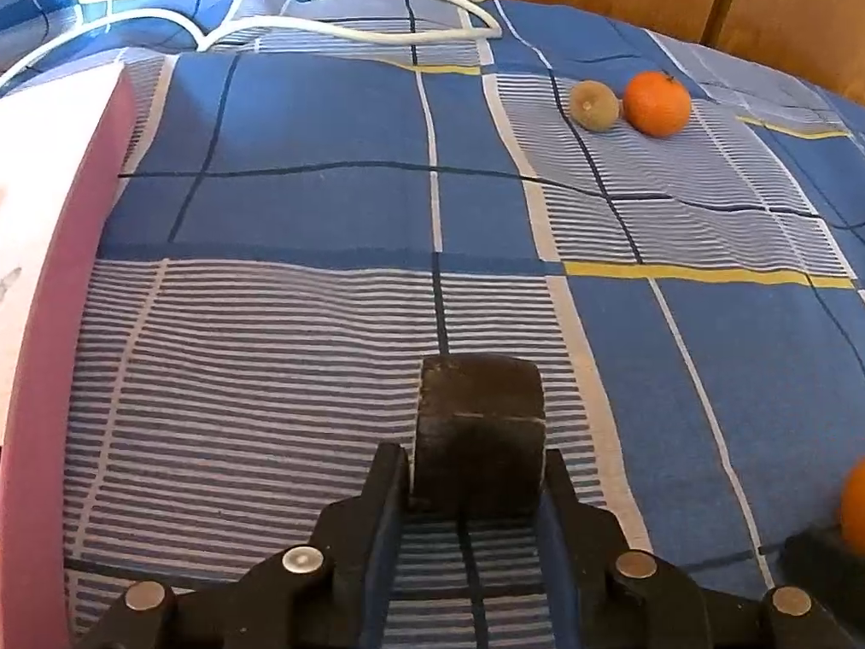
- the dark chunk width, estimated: 2.6 cm
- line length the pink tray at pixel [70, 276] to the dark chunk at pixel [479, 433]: 12.3 cm
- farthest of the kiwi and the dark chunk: the kiwi
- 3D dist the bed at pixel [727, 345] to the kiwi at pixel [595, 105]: 14.3 cm
